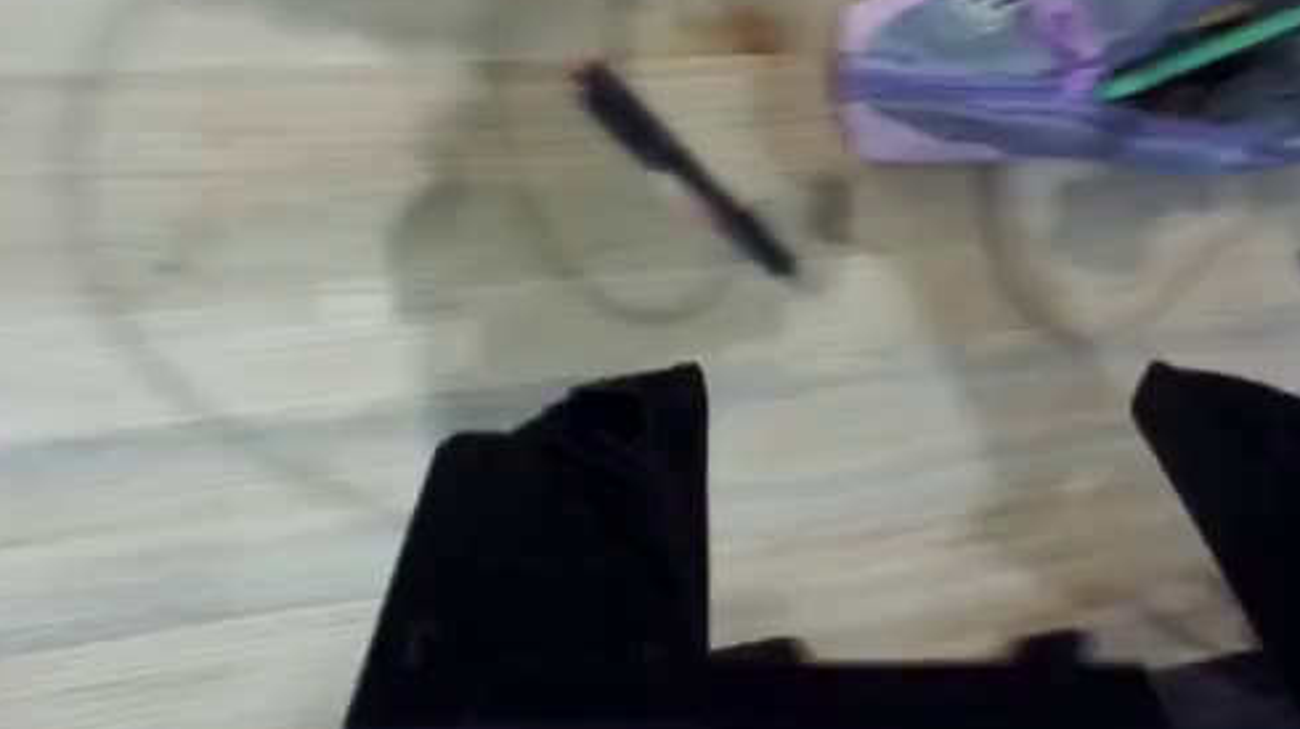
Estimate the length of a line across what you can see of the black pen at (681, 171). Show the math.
Physical size: about 12.9 cm
Edges: (577, 67), (787, 277)
Size in the image = sqrt((787 - 577)^2 + (277 - 67)^2) = 297 px
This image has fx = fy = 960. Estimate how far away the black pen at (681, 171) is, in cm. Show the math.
Distance = focal length * physical size / size in the image = 960 * 12.9 / 297 = 41.7 cm
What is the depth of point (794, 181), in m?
0.434
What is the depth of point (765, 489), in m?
0.469
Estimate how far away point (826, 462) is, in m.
0.475
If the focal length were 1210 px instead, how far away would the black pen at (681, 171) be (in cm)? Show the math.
Distance = focal length * physical size / size in the image = 1210 * 12.9 / 297 = 52.6 cm
